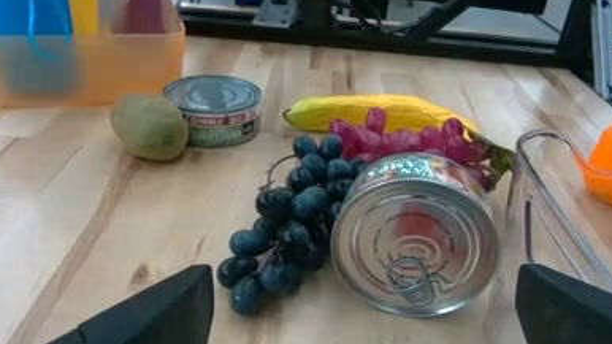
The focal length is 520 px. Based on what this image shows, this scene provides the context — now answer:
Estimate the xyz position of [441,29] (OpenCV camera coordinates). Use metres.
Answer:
(0.203, -0.213, 0.771)

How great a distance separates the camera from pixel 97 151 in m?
0.42

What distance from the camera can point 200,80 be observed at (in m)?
0.48

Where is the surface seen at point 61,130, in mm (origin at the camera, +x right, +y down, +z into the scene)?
(-209, -35, 445)

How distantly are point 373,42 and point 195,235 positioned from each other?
1.548ft

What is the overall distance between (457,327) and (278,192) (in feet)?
0.41

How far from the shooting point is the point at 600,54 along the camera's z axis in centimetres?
67.9

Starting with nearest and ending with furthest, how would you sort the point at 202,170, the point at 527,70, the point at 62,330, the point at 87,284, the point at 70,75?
1. the point at 62,330
2. the point at 87,284
3. the point at 202,170
4. the point at 70,75
5. the point at 527,70

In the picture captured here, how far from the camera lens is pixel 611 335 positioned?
0.07m

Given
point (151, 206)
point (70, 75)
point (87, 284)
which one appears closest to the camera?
point (87, 284)

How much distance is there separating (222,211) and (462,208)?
17.8 cm

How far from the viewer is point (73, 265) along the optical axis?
0.30 metres

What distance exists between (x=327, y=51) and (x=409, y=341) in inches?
19.55

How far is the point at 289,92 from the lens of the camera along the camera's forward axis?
558mm

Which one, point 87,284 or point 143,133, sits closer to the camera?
point 87,284

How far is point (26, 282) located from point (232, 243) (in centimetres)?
11.6

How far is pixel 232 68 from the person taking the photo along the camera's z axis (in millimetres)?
610

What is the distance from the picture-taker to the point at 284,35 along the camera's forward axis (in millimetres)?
714

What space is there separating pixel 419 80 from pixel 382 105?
0.623 feet

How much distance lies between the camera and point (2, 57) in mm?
456

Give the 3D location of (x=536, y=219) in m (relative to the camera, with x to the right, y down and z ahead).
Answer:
(0.165, 0.034, 0.361)

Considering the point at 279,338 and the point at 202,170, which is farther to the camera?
the point at 202,170

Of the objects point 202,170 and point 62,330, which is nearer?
point 62,330
